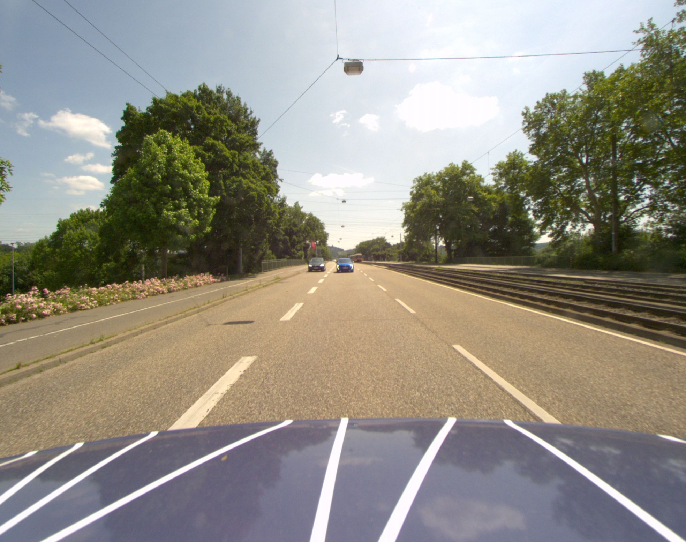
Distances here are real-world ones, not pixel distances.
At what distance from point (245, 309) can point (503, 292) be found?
12.3m

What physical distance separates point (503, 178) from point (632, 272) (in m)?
14.2

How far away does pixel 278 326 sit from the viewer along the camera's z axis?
26.0 feet

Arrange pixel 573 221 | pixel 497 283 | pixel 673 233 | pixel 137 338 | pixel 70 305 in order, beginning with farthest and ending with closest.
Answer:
pixel 573 221, pixel 673 233, pixel 497 283, pixel 70 305, pixel 137 338

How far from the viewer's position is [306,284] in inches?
789

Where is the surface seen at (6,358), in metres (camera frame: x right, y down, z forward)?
(-5.73, 1.48, 5.50)

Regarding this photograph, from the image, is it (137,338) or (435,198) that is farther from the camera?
(435,198)

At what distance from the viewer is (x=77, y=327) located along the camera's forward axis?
7870 millimetres

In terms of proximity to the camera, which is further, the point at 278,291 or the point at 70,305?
the point at 278,291

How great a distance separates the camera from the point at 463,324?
8.12 m

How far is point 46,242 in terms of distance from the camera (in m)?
35.1

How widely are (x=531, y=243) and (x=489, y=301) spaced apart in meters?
63.1

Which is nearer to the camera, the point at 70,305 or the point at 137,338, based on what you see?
the point at 137,338

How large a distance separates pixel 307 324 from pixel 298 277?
1964cm

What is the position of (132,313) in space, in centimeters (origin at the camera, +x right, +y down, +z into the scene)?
(-649, 128, 987)

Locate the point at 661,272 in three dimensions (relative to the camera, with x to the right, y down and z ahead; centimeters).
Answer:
(2189, 13, 2167)

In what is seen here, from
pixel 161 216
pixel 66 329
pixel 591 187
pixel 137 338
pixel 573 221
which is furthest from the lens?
pixel 573 221

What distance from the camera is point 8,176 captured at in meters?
7.10

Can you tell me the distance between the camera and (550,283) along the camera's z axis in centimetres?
1819

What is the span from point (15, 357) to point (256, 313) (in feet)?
17.3

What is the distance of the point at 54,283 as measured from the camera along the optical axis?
1325 inches

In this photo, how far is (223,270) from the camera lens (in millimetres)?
29108

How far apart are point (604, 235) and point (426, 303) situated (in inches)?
1030
